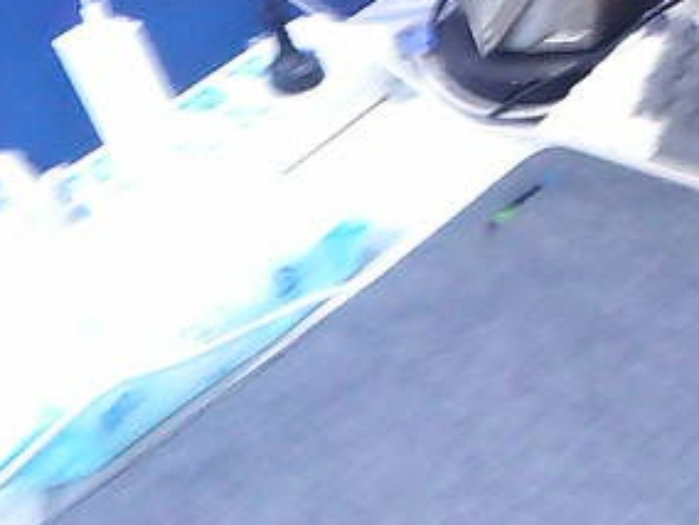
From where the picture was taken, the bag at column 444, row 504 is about 0.419 m away.
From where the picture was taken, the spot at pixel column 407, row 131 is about 0.696 m away.
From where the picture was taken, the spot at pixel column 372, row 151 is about 0.689 m away.
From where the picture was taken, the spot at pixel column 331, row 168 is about 0.687 m away.
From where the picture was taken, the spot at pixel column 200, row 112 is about 0.715 m away.
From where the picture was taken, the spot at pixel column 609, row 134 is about 0.568 m away.
